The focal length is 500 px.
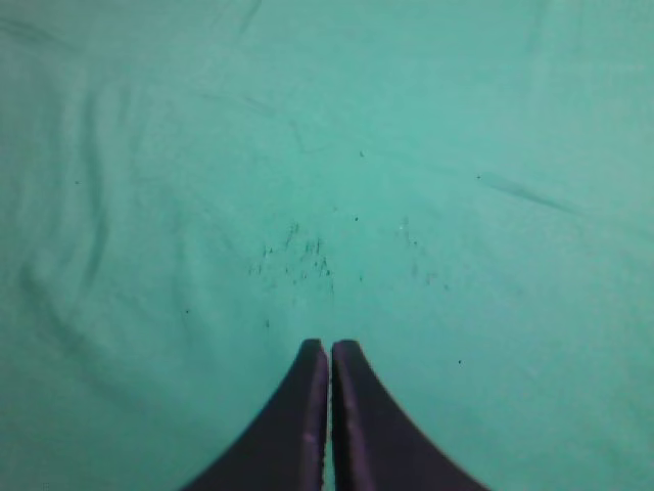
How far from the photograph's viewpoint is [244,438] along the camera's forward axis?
76 mm

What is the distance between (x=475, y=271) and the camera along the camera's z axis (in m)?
0.328

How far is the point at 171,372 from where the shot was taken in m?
0.307

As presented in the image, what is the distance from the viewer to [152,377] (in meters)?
0.306

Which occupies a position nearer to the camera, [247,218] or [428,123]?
[247,218]

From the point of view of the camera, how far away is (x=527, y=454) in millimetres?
280

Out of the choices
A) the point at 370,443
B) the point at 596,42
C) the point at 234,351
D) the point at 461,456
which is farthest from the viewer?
the point at 596,42

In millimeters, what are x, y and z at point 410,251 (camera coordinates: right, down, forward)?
(54, 16, 336)

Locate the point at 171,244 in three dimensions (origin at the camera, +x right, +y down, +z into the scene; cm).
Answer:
(-10.9, 1.2, 34.5)

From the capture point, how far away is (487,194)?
0.352 m

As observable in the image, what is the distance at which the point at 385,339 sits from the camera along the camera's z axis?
0.311m

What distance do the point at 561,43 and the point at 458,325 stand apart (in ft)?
0.832

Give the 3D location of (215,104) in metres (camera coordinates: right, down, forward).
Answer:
(-0.091, -0.097, 0.399)

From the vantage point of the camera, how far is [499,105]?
0.385m

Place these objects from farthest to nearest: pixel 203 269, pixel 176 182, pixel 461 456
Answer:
pixel 176 182 > pixel 203 269 > pixel 461 456

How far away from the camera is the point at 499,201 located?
0.350m

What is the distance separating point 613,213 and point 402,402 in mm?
192

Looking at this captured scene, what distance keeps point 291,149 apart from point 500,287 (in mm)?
177

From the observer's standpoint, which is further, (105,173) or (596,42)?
(596,42)

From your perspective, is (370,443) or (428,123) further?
(428,123)

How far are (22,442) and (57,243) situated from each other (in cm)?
12.7

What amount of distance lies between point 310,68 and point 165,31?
5.27 inches

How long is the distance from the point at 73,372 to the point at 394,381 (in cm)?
19.6
